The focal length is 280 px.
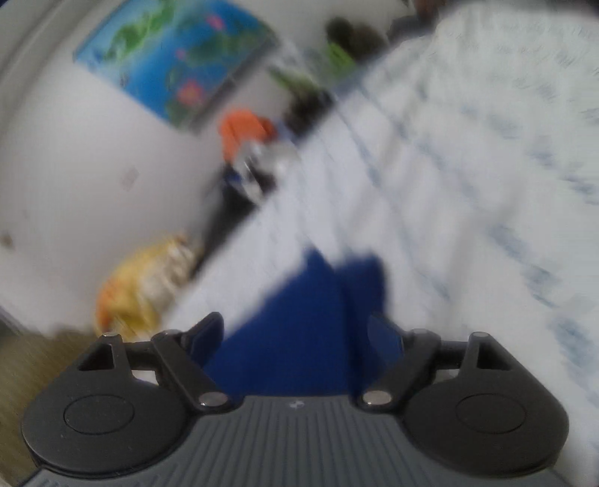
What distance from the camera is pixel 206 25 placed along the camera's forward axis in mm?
1687

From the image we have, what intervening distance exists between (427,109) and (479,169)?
0.145 metres

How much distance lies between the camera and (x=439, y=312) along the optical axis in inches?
5.85

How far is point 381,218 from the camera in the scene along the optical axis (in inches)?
9.63

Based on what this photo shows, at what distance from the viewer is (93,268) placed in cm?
191.5

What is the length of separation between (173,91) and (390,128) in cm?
215.4

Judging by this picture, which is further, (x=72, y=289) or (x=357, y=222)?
(x=72, y=289)

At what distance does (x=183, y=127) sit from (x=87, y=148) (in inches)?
33.92

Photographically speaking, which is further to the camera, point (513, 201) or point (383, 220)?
point (383, 220)

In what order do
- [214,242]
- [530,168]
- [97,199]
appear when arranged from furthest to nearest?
[97,199] → [214,242] → [530,168]

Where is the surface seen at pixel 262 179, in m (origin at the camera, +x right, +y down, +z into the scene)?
(-0.098, -0.190, 0.720)

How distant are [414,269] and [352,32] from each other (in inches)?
100.38

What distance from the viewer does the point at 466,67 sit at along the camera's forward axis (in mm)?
243

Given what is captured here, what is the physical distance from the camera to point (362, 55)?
181.5cm

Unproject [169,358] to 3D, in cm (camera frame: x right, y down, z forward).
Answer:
(-3.8, 3.1, 7.0)

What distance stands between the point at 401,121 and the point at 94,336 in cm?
224.1

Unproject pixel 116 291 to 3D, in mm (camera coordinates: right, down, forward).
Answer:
(-724, 160, 930)

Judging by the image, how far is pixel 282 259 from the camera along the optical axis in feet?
1.231

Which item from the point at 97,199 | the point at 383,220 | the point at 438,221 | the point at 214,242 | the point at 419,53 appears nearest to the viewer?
the point at 438,221

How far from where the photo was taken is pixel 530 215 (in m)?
0.122

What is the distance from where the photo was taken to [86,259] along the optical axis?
73.92 inches

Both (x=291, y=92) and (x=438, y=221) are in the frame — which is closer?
(x=438, y=221)

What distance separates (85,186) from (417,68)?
2.408m
